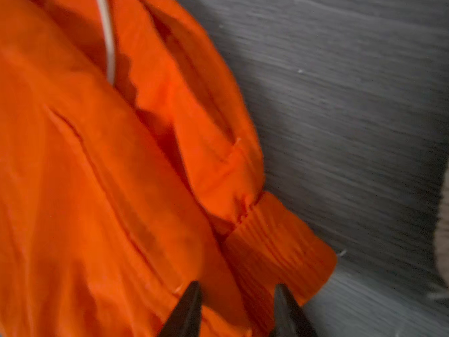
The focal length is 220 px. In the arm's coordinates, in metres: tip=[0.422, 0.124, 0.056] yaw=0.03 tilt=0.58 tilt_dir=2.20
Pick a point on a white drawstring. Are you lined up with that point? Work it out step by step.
White drawstring: at (108, 19)
Going straight down, the gripper lands at: (243, 281)
Offset right in the picture ≈ -0.080 m
Offset up in the picture ≈ 0.130 m
Picture right, in the arm's axes = (cos(yaw), sin(yaw)) = (cos(0.03), sin(0.03)) = (1.000, 0.030)
Picture up, in the arm's axes = (-sin(yaw), cos(yaw)) = (-0.030, 1.000)
Move = offset right × picture right + offset up × picture up = -0.080 × (1.000, 0.030) + 0.130 × (-0.030, 1.000) = (-0.084, 0.128) m
Target = tip + move = (0.422, 0.124) + (-0.084, 0.128) = (0.338, 0.252) m
Distance to move = √((-0.084)² + 0.128²) = 0.153 m
Lined up (within 0.02 m)? 0.153 ≥ 0.02, so no
